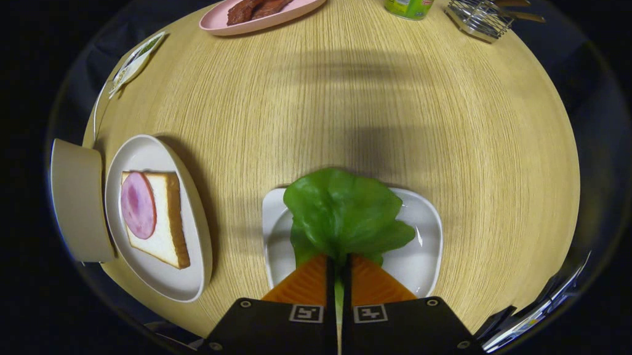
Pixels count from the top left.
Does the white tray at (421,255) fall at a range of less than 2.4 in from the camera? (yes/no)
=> No.
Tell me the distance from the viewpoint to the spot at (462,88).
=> 155 mm.
